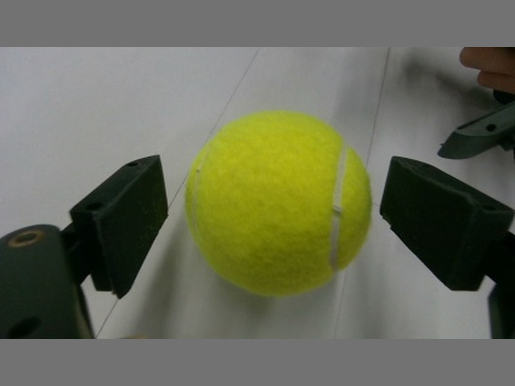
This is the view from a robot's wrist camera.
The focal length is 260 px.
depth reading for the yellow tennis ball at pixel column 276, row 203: 68 millimetres
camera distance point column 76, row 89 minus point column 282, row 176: 72 millimetres
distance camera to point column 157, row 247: 117 millimetres
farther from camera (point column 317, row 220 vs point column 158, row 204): Point column 158, row 204
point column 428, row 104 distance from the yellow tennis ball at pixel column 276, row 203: 194 millimetres
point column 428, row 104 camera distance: 199 millimetres
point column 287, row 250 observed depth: 70 millimetres
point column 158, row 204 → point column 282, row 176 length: 48 millimetres
